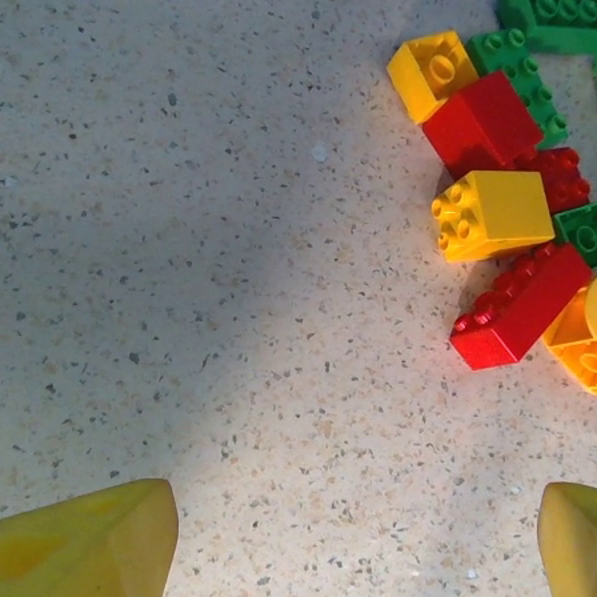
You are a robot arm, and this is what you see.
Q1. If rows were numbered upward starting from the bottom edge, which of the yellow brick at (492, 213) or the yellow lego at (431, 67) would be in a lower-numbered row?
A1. the yellow brick

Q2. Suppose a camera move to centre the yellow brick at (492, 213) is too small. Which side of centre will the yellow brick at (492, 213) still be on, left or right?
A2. right

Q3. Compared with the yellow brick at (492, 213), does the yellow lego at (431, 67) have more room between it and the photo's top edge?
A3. no

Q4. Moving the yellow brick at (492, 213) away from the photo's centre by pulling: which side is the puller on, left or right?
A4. right

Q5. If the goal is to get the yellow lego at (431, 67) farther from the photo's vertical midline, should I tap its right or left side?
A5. left

